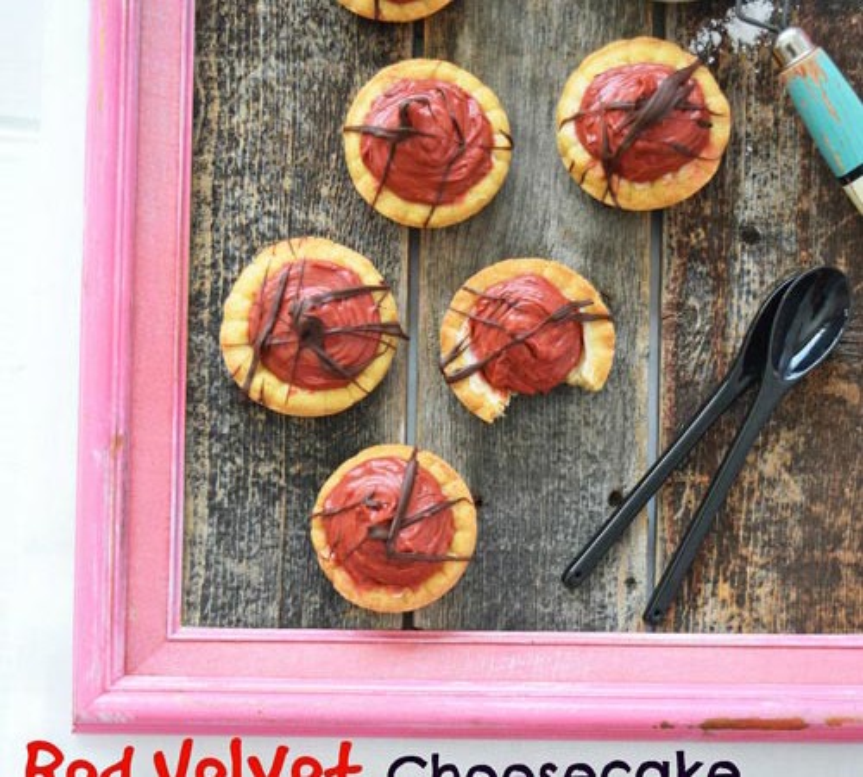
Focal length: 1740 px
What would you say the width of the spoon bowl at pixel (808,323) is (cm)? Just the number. 2.6
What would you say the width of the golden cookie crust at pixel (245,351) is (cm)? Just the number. 6.8
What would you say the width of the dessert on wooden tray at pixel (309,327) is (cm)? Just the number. 6.9
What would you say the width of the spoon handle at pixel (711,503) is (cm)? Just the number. 0.7
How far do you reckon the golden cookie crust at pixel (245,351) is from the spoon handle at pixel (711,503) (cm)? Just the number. 18.9
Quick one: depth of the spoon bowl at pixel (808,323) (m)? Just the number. 0.674
